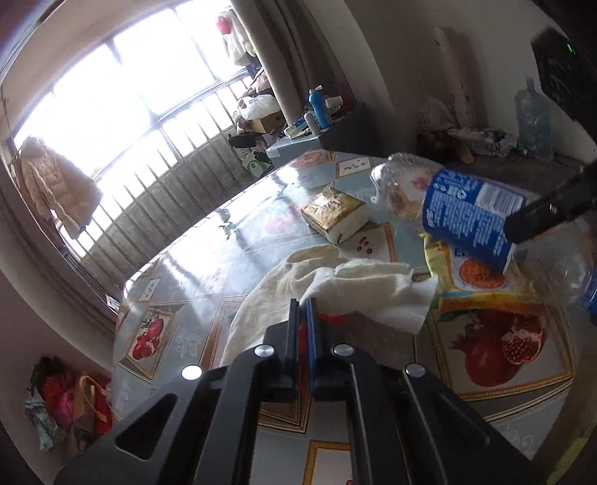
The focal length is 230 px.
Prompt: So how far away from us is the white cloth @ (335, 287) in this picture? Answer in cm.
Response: 13.4 cm

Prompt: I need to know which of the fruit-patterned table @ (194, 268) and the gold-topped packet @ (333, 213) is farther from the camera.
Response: The fruit-patterned table

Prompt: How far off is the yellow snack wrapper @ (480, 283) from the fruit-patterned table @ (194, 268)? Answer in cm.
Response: 37.2 cm

